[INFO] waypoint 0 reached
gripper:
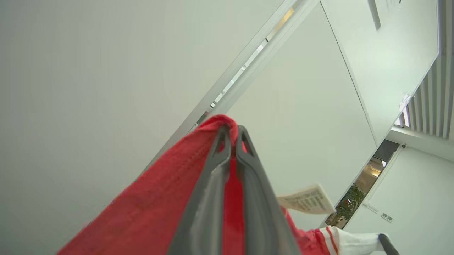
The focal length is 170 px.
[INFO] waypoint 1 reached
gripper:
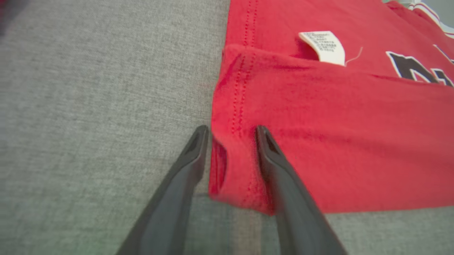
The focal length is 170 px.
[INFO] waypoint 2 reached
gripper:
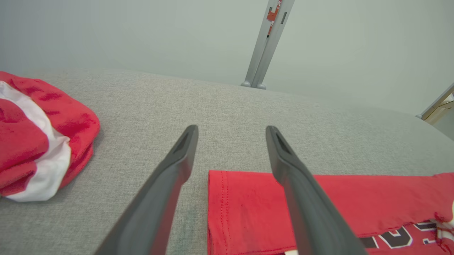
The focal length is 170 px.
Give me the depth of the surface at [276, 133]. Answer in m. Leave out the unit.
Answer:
0.096
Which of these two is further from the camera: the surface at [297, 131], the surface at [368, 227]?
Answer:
surface at [297, 131]
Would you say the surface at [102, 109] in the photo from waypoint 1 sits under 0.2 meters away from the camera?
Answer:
Yes
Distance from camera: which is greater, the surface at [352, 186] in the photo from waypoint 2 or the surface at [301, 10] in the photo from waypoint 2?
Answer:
surface at [301, 10] in the photo from waypoint 2
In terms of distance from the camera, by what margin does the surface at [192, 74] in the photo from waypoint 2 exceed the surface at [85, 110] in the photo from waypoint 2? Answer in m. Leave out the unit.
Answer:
0.458
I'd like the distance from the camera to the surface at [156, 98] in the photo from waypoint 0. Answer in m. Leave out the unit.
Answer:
0.403
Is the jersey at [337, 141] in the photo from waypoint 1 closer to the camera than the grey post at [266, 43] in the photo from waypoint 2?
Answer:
Yes
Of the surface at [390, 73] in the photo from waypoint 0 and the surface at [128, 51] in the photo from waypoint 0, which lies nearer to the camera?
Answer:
surface at [128, 51] in the photo from waypoint 0
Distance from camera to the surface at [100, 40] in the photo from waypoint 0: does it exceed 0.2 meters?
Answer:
Yes
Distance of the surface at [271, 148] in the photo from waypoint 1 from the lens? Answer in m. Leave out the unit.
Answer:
0.085
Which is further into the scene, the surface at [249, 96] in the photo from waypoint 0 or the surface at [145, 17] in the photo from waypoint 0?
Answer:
surface at [249, 96] in the photo from waypoint 0
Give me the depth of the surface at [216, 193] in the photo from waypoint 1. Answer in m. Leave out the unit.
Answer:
0.079
